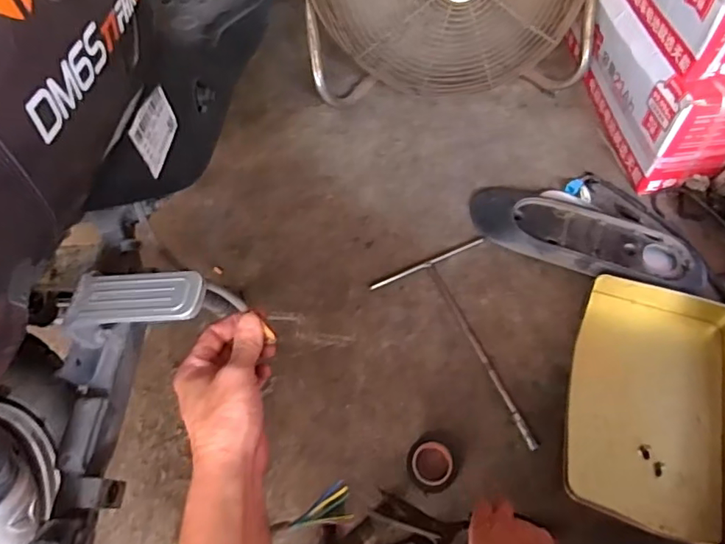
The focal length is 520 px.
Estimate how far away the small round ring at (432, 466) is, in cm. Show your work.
Edge pixels: (431, 431), (431, 493)
Physical size: about 7.7 cm
Apparent size = 493 - 431 = 62 px
Depth = focal length * physical size / apparent size = 520 * 7.7 / 62 = 64.6 cm
